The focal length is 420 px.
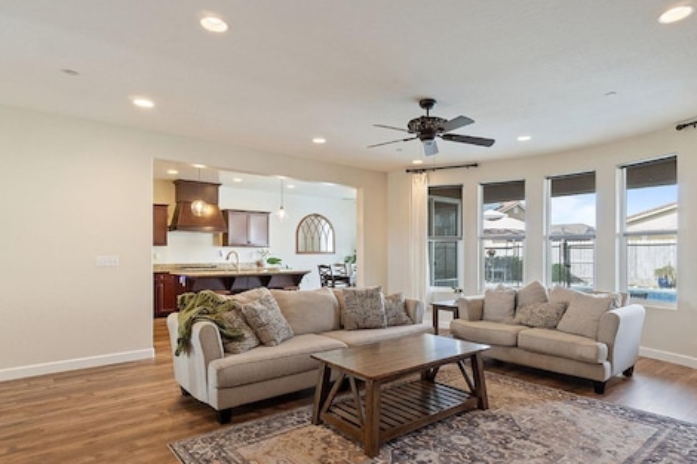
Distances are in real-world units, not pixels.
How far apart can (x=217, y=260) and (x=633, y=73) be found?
8528 mm

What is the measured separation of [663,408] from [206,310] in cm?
401

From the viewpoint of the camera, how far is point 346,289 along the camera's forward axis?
4780 mm

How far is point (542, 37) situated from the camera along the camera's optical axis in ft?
9.35

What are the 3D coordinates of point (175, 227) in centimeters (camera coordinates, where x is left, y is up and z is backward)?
(349, 6, -876)

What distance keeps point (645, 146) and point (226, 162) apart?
5492 mm

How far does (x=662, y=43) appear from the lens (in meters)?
2.86

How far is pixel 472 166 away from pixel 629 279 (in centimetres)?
294

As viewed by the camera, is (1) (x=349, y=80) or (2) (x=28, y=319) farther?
(2) (x=28, y=319)

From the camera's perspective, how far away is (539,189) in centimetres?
628

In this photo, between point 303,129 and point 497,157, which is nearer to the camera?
point 303,129

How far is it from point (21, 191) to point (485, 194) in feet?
20.7

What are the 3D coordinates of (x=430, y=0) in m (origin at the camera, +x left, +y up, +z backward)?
(-0.49, 1.35, -2.49)

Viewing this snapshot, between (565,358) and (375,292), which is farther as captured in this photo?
(375,292)

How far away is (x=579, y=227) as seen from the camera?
592 centimetres

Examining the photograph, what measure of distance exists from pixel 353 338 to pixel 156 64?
9.54 feet

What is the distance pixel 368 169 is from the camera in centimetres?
756

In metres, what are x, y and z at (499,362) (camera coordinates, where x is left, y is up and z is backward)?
(-1.84, -1.59, -4.84)

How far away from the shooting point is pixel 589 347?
3.68 meters

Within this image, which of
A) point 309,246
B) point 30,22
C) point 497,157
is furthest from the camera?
point 309,246

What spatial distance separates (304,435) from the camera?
2941 mm

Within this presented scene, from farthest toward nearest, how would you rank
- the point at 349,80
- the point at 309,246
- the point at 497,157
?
the point at 309,246, the point at 497,157, the point at 349,80

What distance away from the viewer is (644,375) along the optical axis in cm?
418
